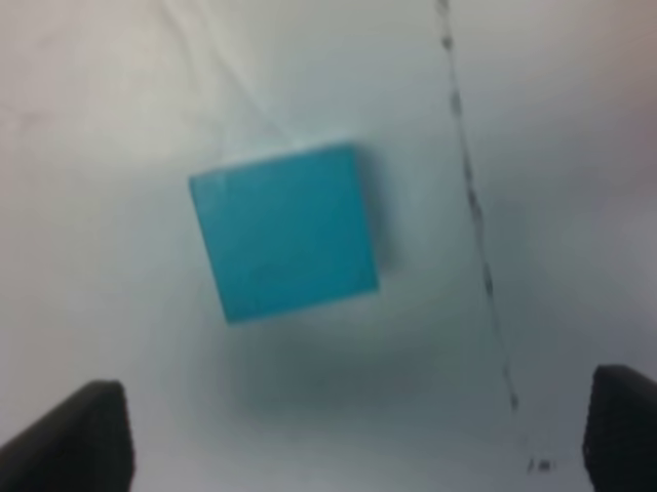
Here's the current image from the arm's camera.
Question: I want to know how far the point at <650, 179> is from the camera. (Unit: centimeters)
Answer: 18.9cm, roughly.

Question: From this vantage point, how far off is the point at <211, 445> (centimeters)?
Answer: 19.8cm or so.

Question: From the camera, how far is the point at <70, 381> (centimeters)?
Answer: 19.1cm.

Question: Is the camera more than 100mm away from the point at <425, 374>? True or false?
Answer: true

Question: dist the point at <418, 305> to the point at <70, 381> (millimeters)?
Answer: 109mm or so.

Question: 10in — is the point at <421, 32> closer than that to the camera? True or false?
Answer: true

